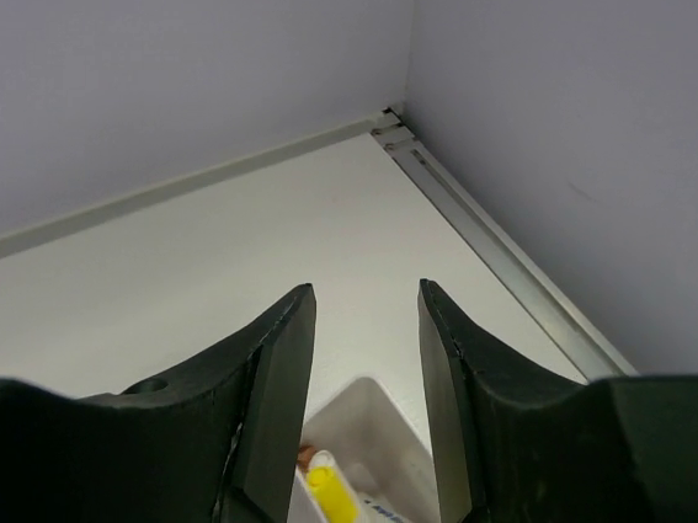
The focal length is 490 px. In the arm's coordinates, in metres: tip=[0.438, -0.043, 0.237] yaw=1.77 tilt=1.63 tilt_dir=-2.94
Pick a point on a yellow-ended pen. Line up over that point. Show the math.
Yellow-ended pen: at (332, 490)
Going straight down, the gripper lands at: (365, 454)
Gap right in the image: about -0.014 m
Gap up in the image: about -0.027 m
Image right, in the arm's axes = (cos(yaw), sin(yaw)) = (cos(1.77), sin(1.77)) = (-0.198, 0.980)
Image up, in the arm's axes = (-sin(yaw), cos(yaw)) = (-0.980, -0.198)
Move = gap right * image right + gap up * image up = -0.014 * (-0.198, 0.980) + (-0.027) * (-0.980, -0.198) = (0.029, -0.008) m
Target = tip + move = (0.438, -0.043) + (0.029, -0.008) = (0.467, -0.051) m
Distance to move = sqrt(0.029^2 + (-0.008)^2) = 0.030 m
Lined up before moving (within 0.02 m)? 0.030 >= 0.02, so no
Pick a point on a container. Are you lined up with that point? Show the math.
Container: at (383, 405)
Going straight down, the gripper lands at: (365, 454)
Gap right in the image: about 0.008 m
Gap up in the image: about 0.006 m
Image right, in the arm's axes = (cos(yaw), sin(yaw)) = (cos(1.77), sin(1.77)) = (-0.198, 0.980)
Image up, in the arm's axes = (-sin(yaw), cos(yaw)) = (-0.980, -0.198)
Move = gap right * image right + gap up * image up = 0.008 * (-0.198, 0.980) + 0.006 * (-0.980, -0.198) = (-0.007, 0.007) m
Target = tip + move = (0.438, -0.043) + (-0.007, 0.007) = (0.431, -0.036) m
Distance to move = sqrt((-0.007)^2 + 0.007^2) = 0.010 m
Lined up (within 0.02 m)? 0.010 < 0.02, so yes
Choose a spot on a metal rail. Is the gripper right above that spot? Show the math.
Metal rail: at (504, 246)
Going straight down, the gripper lands at: (365, 454)
Gap right in the image: about 0.130 m
Gap up in the image: about 0.224 m
Image right, in the arm's axes = (cos(yaw), sin(yaw)) = (cos(1.77), sin(1.77)) = (-0.198, 0.980)
Image up, in the arm's axes = (-sin(yaw), cos(yaw)) = (-0.980, -0.198)
Move = gap right * image right + gap up * image up = 0.130 * (-0.198, 0.980) + 0.224 * (-0.980, -0.198) = (-0.245, 0.083) m
Target = tip + move = (0.438, -0.043) + (-0.245, 0.083) = (0.193, 0.040) m
Distance to move = sqrt((-0.245)^2 + 0.083^2) = 0.259 m
Lined up (within 0.02 m)? 0.259 >= 0.02, so no
